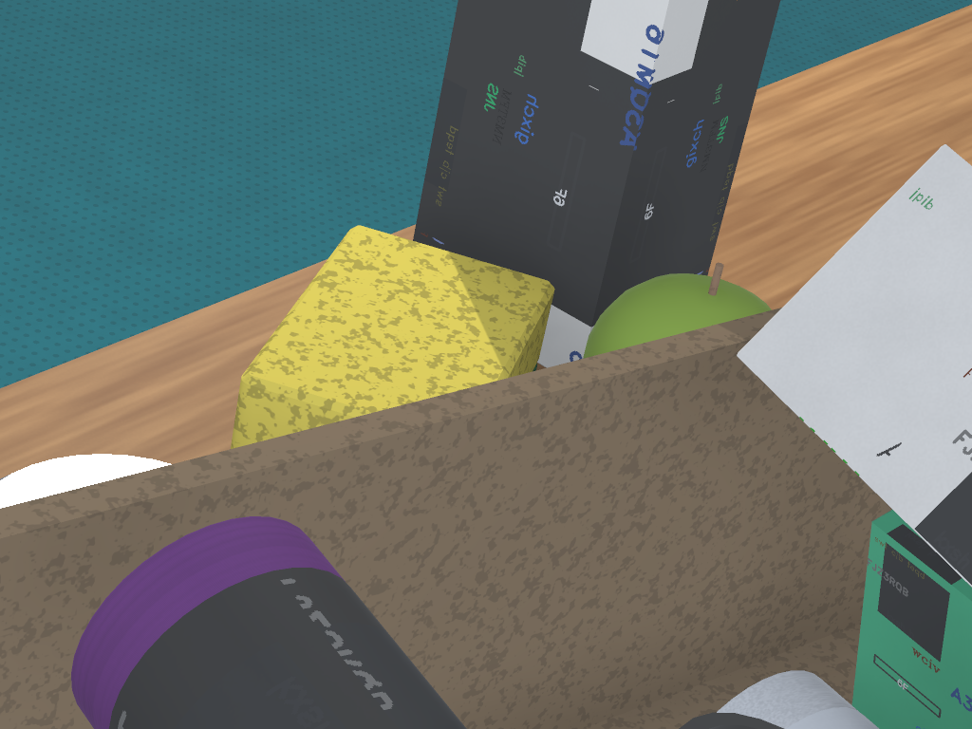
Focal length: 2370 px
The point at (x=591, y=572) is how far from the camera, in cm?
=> Its depth is about 59.1 centimeters.
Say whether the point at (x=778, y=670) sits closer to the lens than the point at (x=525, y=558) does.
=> No
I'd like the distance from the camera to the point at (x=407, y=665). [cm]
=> Estimated at 42.7 centimeters.
